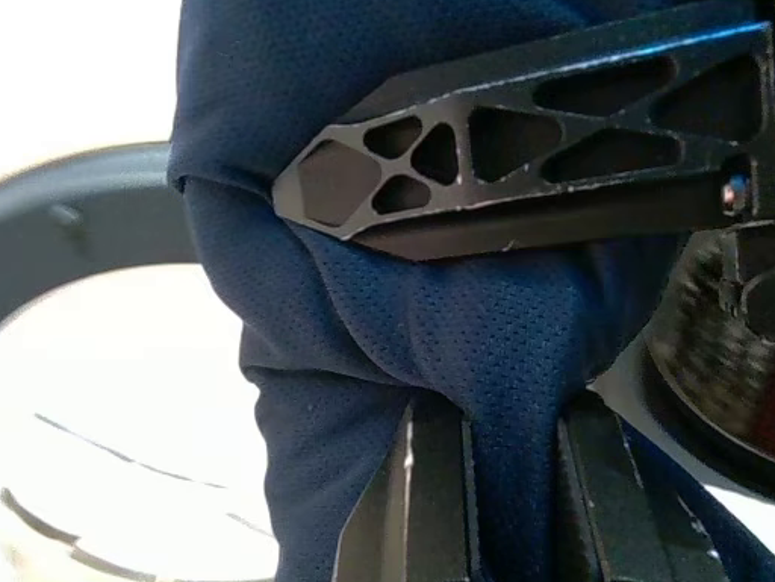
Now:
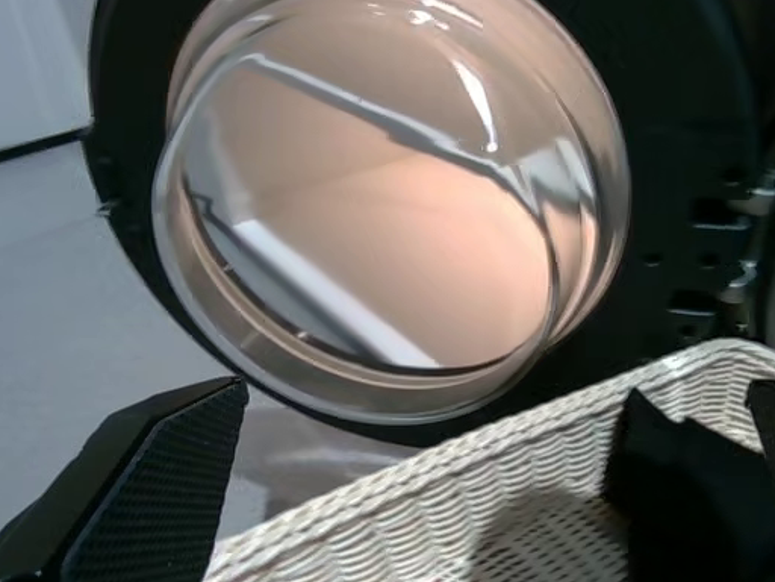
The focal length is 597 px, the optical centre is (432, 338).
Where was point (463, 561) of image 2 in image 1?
out of view
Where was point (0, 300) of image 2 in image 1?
out of view
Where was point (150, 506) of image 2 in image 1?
on the gripper
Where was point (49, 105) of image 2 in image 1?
out of view
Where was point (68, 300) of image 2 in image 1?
out of view
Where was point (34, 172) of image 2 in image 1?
out of view
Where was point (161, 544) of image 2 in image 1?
on the gripper
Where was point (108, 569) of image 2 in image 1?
on the gripper
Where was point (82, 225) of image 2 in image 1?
out of view
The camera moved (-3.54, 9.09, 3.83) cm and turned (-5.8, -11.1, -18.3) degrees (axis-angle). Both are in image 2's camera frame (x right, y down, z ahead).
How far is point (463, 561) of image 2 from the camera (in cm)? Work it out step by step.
In image 1: out of view, so can't triangulate
Depth by eye ≈ 31.3 cm
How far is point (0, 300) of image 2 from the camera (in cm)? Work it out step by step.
In image 1: out of view, so can't triangulate
Depth by eye ≈ 104.9 cm
